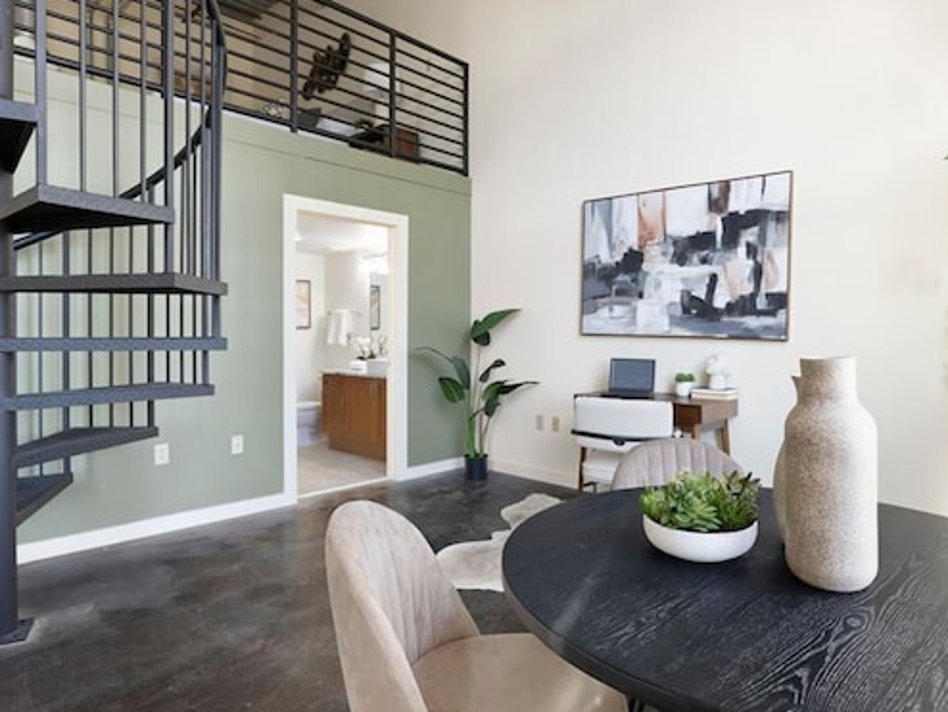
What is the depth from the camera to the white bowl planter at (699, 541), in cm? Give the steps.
Edges: (644, 534), (757, 538)
Real size parallel to the image plane ≈ 21.4 cm
Apparent size = √((757 − 644)² + (538 − 534)²) = 113 px
Focal length ≈ 600 px
Distance = focal length × real size ÷ apparent size = 600 × 21.4 ÷ 113 = 113.6 cm
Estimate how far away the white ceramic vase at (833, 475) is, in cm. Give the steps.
Edges: (824, 358), (827, 591)
Real size parallel to the image plane ≈ 39.5 cm
Apparent size = √((827 − 824)² + (591 − 358)²) = 233 px
Distance = focal length × real size ÷ apparent size = 600 × 39.5 ÷ 233 = 101.7 cm
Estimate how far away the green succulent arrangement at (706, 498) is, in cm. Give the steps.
Edges: (639, 503), (757, 498)
Real size parallel to the image plane ≈ 23.4 cm
Apparent size = √((757 − 639)² + (503 − 498)²) = 118 px
Distance = focal length × real size ÷ apparent size = 600 × 23.4 ÷ 118 = 119.0 cm
